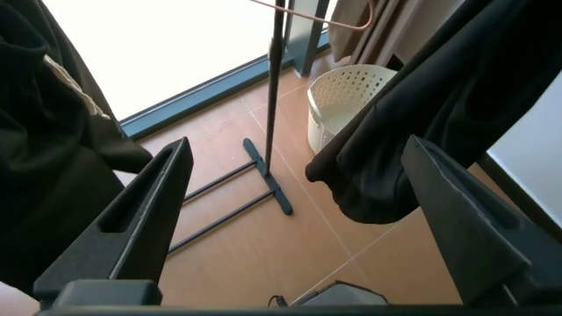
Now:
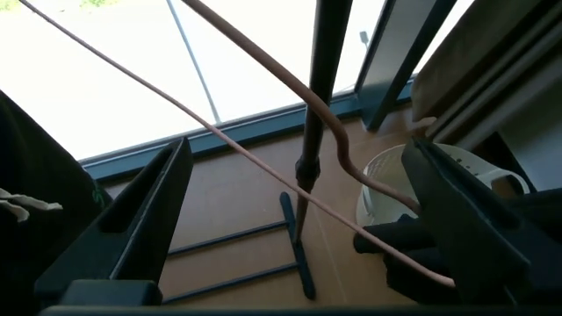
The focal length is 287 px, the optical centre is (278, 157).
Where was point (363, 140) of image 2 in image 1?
[299, 84]
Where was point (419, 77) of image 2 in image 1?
[332, 20]
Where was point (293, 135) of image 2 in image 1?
[237, 96]
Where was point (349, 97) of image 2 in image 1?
hidden
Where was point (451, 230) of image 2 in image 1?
on the gripper
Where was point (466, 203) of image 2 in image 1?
on the gripper
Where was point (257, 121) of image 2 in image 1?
[200, 90]
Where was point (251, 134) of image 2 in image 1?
[198, 103]
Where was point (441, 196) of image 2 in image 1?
on the gripper
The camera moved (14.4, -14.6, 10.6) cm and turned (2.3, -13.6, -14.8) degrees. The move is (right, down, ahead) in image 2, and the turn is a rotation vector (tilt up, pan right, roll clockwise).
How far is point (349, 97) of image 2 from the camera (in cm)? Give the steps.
Same point in image 1: hidden, so can't triangulate
Estimated depth ≈ 136.8 cm
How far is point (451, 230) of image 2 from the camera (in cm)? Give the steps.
Same point in image 1: it moves with the camera, so can't triangulate
Estimated depth ≈ 12.9 cm
